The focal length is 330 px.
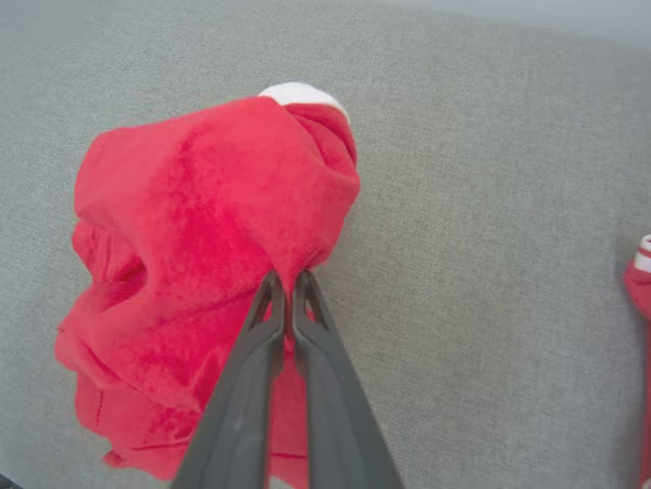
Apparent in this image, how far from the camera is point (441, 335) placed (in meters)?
0.200

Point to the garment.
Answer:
(184, 225)

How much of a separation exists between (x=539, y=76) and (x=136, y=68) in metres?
0.328

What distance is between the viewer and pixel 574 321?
0.200m

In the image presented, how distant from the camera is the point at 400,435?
0.626 ft

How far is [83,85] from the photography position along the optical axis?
10.80 inches

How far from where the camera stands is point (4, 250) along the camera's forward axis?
0.236 m

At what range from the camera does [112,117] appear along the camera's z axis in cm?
25.8

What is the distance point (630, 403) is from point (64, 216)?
0.386m

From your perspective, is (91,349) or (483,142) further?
(483,142)

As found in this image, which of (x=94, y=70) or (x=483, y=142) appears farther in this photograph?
(x=94, y=70)

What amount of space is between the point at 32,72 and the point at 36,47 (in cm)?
3.5

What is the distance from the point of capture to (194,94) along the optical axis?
10.20 inches

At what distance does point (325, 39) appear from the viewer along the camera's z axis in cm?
27.8

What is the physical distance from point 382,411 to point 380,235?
104 mm

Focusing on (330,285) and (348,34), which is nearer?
(330,285)

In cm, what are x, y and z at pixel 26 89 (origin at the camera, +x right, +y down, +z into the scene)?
(-28.0, -14.5, 28.2)

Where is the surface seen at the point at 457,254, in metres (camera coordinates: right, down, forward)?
(0.081, 0.006, 0.212)
